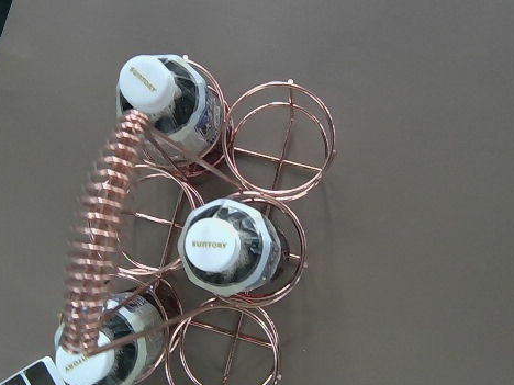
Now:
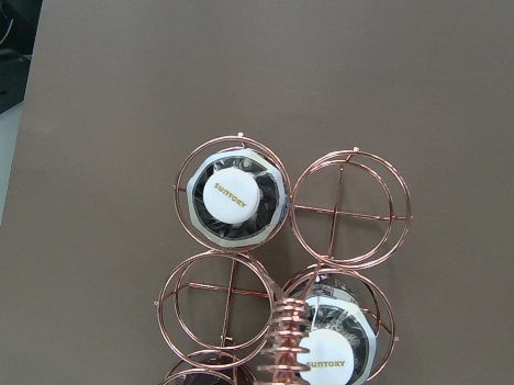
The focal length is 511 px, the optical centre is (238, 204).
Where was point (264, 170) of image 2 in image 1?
[186, 73]
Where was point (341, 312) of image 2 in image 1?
[241, 214]
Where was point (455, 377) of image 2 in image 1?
[377, 331]
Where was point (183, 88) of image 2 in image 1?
[154, 29]
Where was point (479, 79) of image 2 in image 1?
[434, 49]
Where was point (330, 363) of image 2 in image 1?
[213, 244]
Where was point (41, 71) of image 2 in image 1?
[24, 0]
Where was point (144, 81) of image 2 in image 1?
[118, 19]
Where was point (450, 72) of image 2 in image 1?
[408, 40]
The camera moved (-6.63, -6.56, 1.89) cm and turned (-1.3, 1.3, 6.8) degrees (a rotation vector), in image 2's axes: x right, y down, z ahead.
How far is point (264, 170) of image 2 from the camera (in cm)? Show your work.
In image 1: (186, 73)
Lens distortion: small
Corrected for the turn = (186, 73) rotated by (1.3, -1.3, -6.8) degrees = (158, 68)
Shift in x = 158 - 264 = -106 px
Pixels from centre = 158 - 238 = -80 px
Depth = (focal length · move right - pixels from centre · move ahead) / shift = (511 · (-6.63) - (-80) · 1.89) / (-106) = (-3387.93 - (-151.2)) / (-106) = -3236.73 / (-106) = 30.5 cm
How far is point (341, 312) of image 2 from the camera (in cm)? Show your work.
In image 1: (241, 214)
Lens distortion: small
Corrected for the turn = (241, 214) rotated by (1.3, -1.3, -6.8) degrees = (230, 203)
Shift in x = 230 - 341 = -111 px
Pixels from centre = 230 - 238 = -8 px
Depth = (focal length · move right - pixels from centre · move ahead) / shift = (511 · (-6.63) - (-8) · 1.89) / (-111) = (-3387.93 - (-15.12)) / (-111) = -3372.81 / (-111) = 30.4 cm
